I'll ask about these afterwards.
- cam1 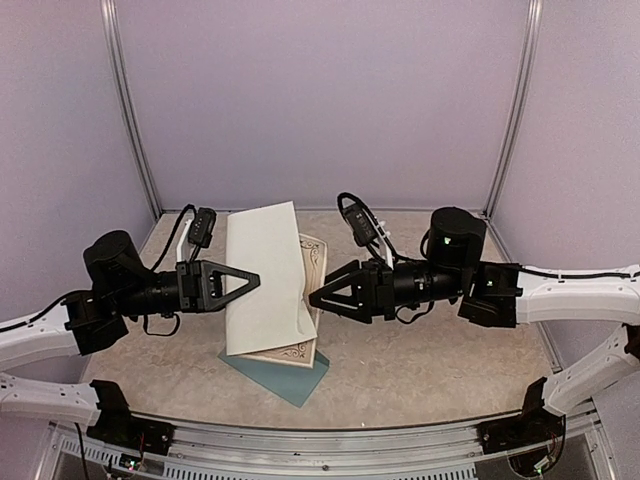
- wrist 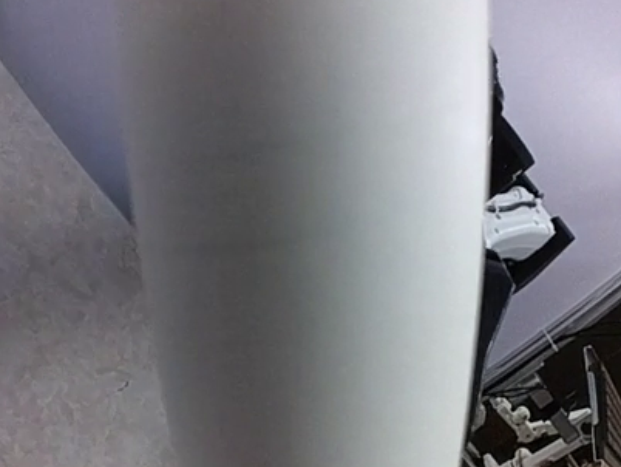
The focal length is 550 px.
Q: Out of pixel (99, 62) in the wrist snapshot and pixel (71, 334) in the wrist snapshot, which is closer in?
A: pixel (71, 334) in the wrist snapshot
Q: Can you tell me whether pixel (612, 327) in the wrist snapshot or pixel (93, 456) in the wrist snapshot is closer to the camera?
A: pixel (93, 456) in the wrist snapshot
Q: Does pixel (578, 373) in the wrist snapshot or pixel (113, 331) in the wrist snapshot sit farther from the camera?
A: pixel (578, 373) in the wrist snapshot
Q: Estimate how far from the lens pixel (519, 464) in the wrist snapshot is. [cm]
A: around 129.9 cm
